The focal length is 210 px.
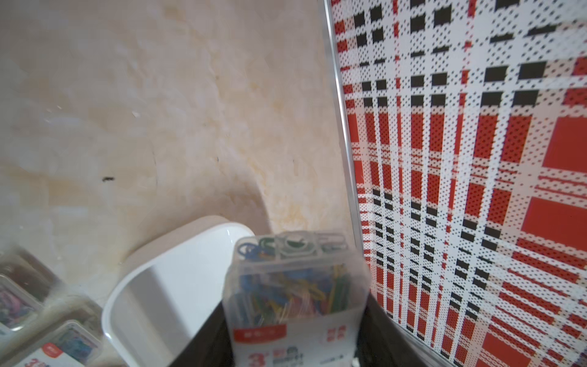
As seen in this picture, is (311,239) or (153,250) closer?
(311,239)

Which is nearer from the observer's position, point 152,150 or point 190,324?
point 152,150

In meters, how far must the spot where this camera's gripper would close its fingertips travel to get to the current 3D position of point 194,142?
0.238

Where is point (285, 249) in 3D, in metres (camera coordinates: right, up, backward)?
(-0.004, -0.025, -0.079)

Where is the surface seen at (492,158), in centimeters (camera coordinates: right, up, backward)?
(30.9, 3.4, -32.5)

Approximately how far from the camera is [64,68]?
185 millimetres

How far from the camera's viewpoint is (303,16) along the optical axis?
0.334 meters

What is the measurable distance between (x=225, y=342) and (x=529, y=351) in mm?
670

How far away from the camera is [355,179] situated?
0.557 metres

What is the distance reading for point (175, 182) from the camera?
262 mm

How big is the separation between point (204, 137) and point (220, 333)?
0.248 meters

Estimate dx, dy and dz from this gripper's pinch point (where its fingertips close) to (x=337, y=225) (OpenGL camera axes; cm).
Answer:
(10.3, -5.3, -42.6)

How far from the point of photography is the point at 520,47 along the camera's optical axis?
0.250 metres

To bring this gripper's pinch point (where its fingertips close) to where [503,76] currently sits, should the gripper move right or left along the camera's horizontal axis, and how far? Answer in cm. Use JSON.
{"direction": "right", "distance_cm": 27.5}

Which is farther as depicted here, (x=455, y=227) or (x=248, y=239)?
(x=455, y=227)

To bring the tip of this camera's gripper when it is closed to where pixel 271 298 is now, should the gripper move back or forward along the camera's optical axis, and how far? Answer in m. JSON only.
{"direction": "back", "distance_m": 0.025}

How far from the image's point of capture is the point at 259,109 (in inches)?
12.52

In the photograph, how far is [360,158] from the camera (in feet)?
1.761

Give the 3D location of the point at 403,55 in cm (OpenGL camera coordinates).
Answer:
(18.1, 20.1, -35.1)

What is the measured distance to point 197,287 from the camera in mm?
304

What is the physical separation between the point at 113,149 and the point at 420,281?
0.709 m

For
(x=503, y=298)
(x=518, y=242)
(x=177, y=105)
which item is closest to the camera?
(x=177, y=105)

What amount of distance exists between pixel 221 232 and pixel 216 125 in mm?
147

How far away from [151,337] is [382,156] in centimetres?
51.5

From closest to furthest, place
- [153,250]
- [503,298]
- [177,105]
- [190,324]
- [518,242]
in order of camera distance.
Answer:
[153,250], [177,105], [190,324], [518,242], [503,298]

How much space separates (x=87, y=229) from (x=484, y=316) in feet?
2.411

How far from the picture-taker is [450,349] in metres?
0.600
